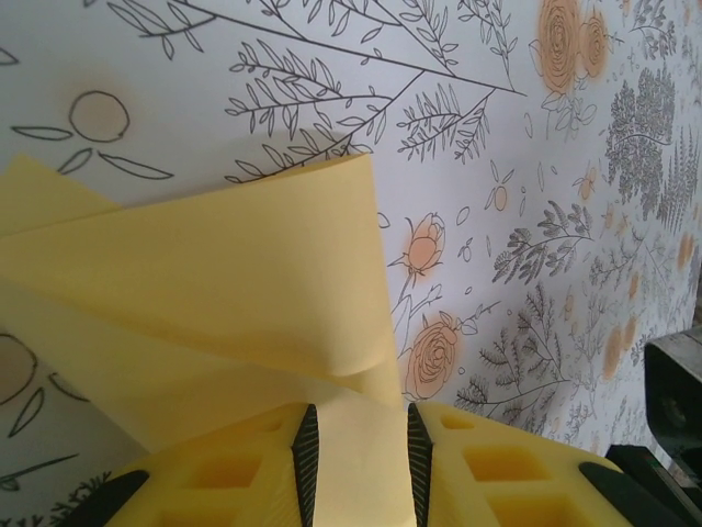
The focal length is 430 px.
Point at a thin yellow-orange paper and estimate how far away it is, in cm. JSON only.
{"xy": [199, 313], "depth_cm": 8.2}
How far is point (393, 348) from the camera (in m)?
0.12
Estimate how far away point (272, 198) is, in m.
0.09
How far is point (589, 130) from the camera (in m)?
0.21
